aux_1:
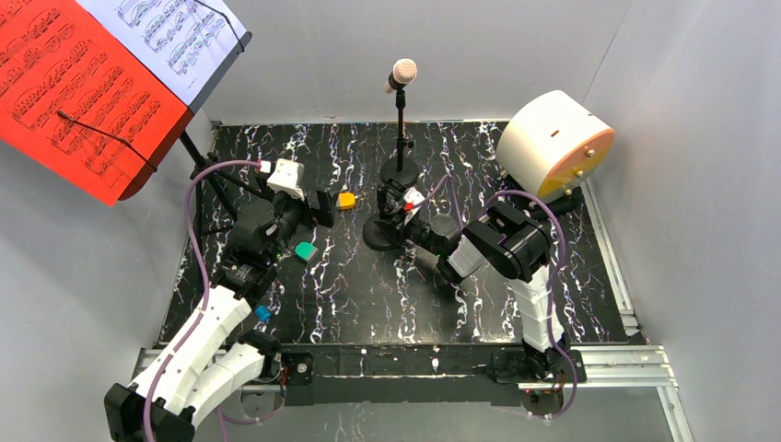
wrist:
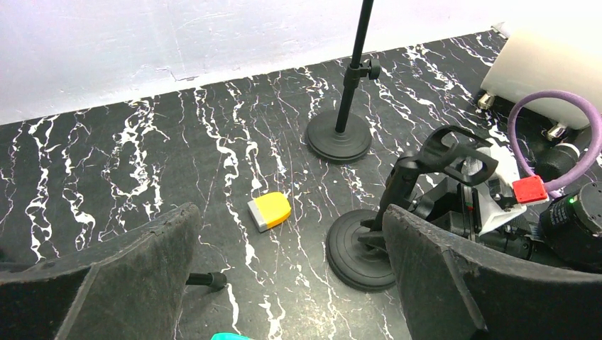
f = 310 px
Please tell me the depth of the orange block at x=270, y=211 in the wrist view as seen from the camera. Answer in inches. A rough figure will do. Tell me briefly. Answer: I'd say 17 inches.
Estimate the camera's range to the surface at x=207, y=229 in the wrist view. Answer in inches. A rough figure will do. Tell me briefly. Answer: Roughly 17 inches from the viewpoint.
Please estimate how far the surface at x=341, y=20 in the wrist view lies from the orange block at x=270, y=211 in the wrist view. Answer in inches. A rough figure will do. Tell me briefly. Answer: Around 17 inches.
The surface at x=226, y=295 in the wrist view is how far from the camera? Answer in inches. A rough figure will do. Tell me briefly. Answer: Maybe 15 inches.
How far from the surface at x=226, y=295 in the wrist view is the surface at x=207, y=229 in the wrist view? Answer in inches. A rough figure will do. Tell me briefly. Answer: It's about 4 inches.
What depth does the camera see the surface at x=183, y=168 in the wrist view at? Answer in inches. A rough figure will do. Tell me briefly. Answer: That's 19 inches.
